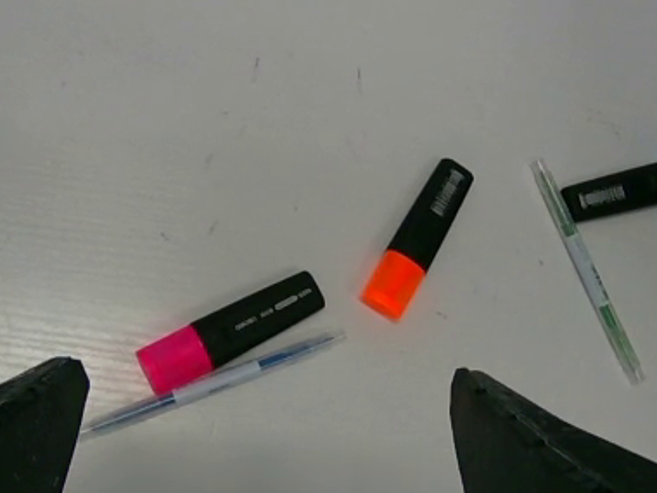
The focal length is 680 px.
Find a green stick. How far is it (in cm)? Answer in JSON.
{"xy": [588, 272], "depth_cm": 42.7}
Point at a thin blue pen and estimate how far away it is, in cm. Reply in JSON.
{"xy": [213, 386], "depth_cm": 36.1}
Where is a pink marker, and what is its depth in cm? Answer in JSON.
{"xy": [230, 332], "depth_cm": 35.8}
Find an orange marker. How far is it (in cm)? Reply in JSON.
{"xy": [420, 239], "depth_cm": 39.0}
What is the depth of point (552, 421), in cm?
10.9
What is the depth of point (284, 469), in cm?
36.6
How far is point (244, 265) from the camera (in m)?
0.38
